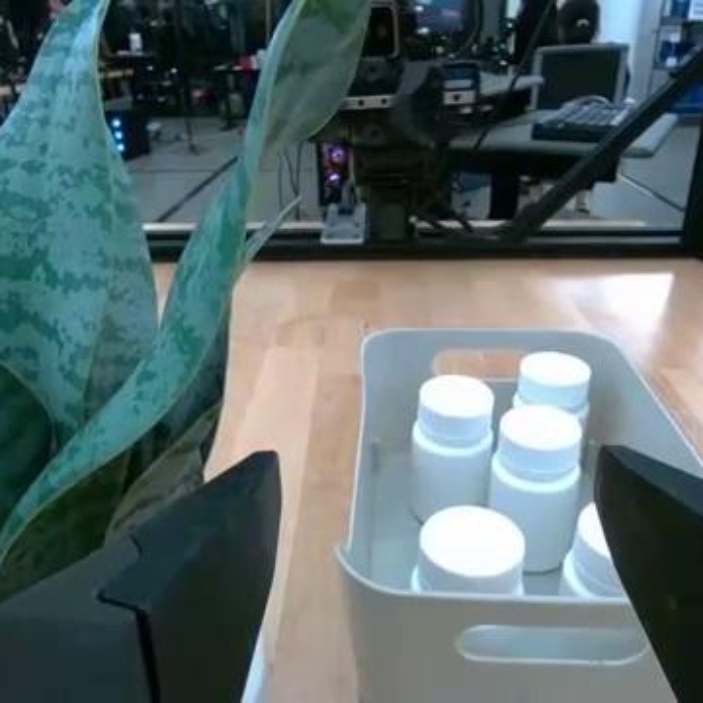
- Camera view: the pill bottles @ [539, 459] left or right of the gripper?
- right
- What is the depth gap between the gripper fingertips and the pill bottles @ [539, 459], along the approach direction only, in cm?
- around 14.1 cm
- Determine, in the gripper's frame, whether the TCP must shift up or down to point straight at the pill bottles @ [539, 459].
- down
